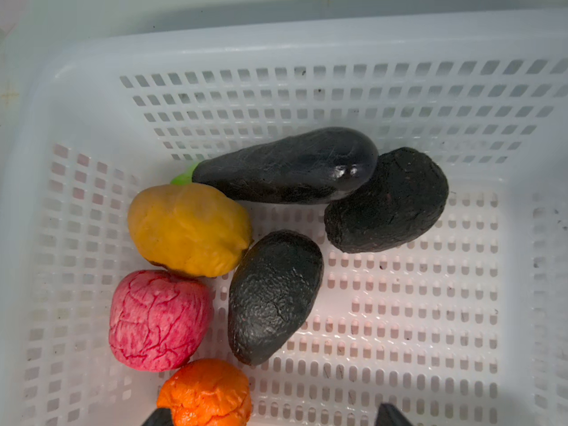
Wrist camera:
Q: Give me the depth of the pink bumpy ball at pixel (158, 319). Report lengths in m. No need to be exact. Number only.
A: 0.19
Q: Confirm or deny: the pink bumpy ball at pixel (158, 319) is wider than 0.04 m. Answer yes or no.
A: yes
